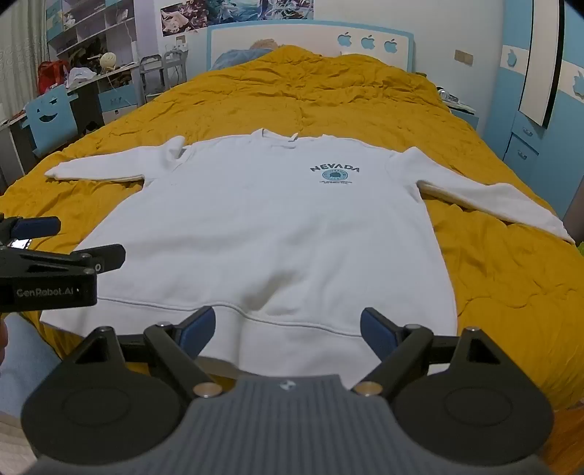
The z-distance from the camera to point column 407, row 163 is 0.5 metres.
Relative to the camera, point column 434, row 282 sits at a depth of 0.3 metres.
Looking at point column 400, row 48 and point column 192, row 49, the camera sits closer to point column 400, row 48.
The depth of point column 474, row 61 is 1.4 metres.
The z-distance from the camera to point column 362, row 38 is 1.5 metres.
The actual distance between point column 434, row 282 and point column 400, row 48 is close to 2.0 metres.
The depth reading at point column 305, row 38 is 1.6 metres.
